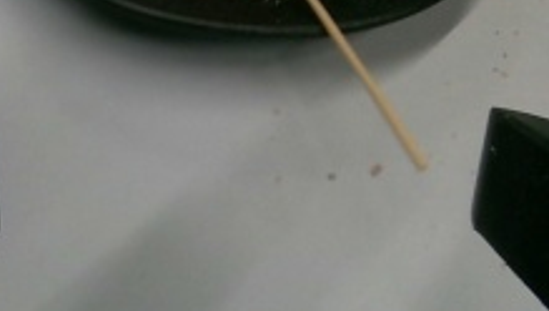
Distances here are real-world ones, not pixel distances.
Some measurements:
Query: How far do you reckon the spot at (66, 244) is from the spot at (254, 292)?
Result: Around 5.2 centimeters
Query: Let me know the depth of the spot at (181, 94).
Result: Around 17.1 centimeters
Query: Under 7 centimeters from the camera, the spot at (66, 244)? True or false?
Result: False
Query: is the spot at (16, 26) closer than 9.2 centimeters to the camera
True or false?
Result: False
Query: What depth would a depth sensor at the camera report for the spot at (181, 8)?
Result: Around 16.0 centimeters
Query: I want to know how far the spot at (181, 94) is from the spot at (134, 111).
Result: Around 1.6 centimeters
